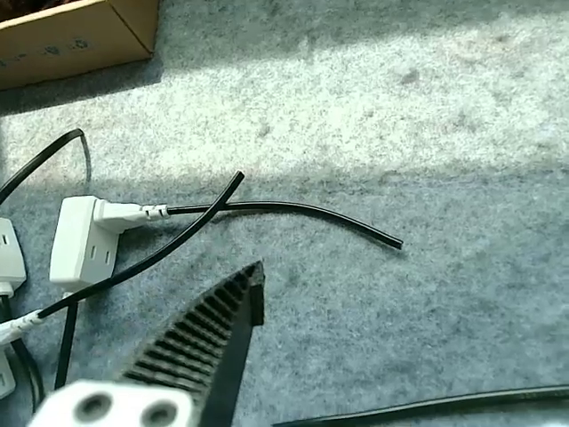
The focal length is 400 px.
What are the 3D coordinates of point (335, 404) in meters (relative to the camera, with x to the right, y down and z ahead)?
(0.022, 0.083, 0.176)

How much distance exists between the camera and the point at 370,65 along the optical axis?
228 mm

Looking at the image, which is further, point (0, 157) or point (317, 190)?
point (0, 157)

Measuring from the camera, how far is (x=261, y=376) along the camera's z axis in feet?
0.618

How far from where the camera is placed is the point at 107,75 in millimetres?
284

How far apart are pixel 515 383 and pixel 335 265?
8.7cm

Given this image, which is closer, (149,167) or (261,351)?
(261,351)

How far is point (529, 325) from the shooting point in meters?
0.167

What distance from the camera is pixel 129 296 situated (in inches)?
8.74

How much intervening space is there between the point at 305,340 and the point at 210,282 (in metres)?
0.059

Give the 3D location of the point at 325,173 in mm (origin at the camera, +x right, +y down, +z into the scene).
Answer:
(22, -22, 214)

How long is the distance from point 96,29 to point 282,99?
0.414 feet

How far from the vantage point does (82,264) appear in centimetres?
20.7

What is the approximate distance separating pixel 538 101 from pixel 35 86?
32.9 cm

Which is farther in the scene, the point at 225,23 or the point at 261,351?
the point at 225,23

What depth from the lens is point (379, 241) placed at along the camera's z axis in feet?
0.636

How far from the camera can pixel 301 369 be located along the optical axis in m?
0.184

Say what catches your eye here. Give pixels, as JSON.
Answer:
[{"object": "short black cord stub", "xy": [293, 209]}]
